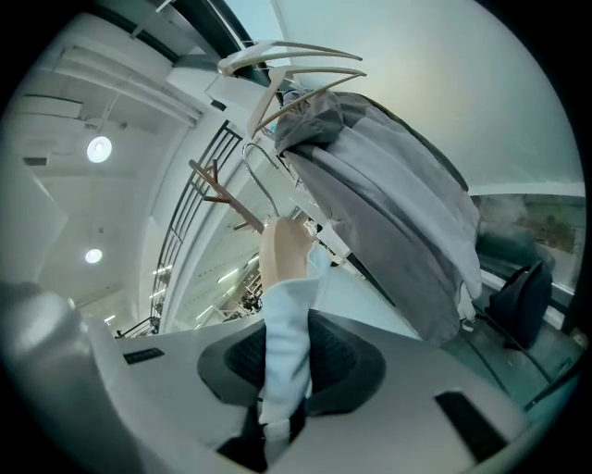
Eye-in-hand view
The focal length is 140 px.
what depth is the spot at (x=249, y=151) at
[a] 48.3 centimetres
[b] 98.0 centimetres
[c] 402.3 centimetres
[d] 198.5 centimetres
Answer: [d]
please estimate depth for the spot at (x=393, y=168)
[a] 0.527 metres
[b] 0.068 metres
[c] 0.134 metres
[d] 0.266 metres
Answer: [d]
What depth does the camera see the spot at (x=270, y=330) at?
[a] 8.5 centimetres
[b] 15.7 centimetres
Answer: [a]
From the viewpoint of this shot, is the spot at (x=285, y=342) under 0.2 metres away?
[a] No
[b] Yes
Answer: [b]
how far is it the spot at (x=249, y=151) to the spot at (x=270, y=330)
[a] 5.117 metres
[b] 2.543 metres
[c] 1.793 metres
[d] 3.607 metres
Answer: [b]
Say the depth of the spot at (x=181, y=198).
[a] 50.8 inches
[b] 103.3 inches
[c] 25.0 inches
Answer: [b]
